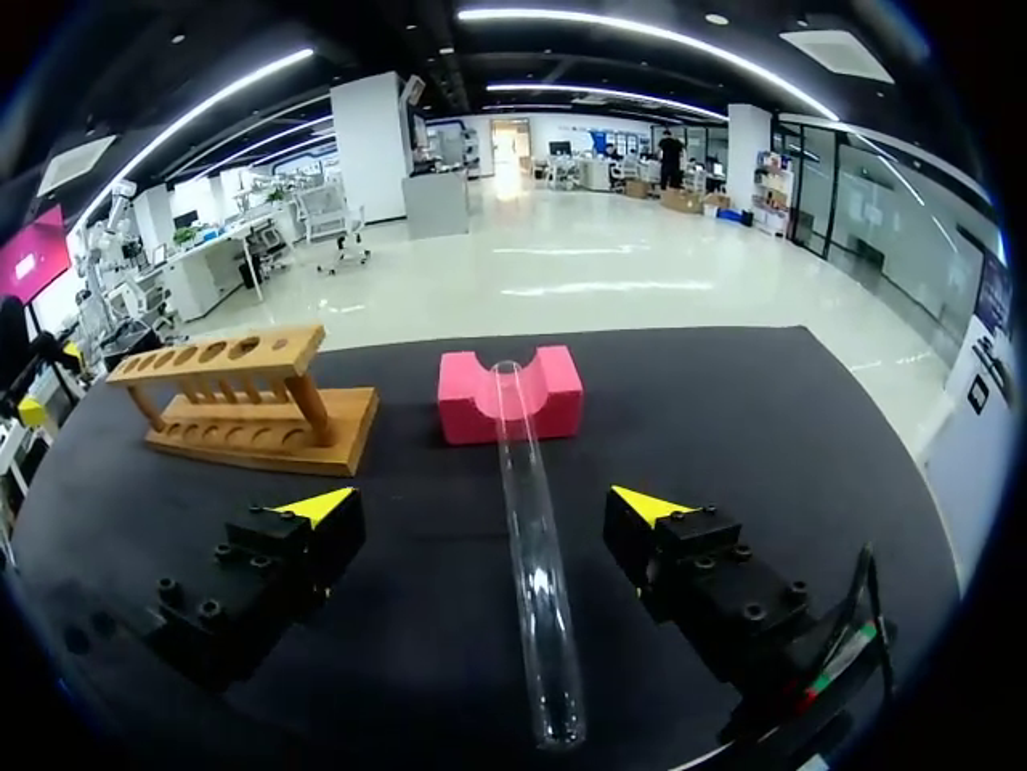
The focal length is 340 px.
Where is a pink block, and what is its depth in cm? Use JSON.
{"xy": [551, 384], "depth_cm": 18.4}
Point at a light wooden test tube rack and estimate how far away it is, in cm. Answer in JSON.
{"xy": [283, 426], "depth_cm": 19.8}
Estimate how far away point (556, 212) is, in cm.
405.4
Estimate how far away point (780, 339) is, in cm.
28.3
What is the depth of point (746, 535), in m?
0.130
